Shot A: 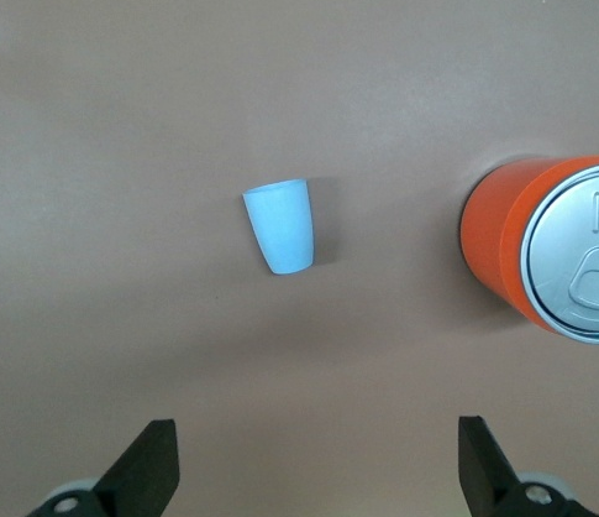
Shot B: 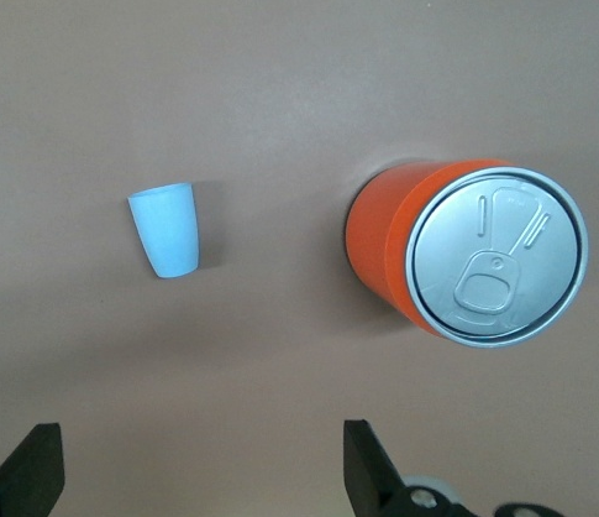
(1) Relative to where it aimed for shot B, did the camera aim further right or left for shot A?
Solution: Left.
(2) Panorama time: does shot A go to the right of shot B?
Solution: No.
